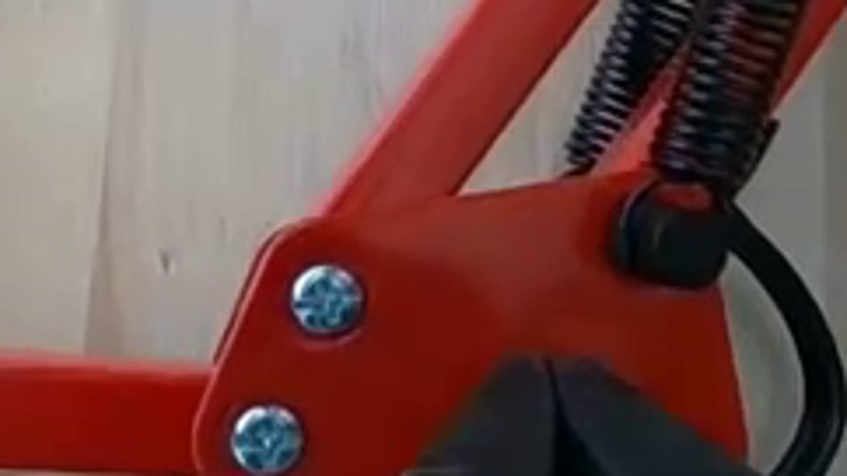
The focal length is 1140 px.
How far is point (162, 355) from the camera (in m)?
0.131
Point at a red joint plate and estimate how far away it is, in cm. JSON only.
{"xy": [495, 285], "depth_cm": 10.9}
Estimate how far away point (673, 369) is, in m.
0.113
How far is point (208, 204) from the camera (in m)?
0.133
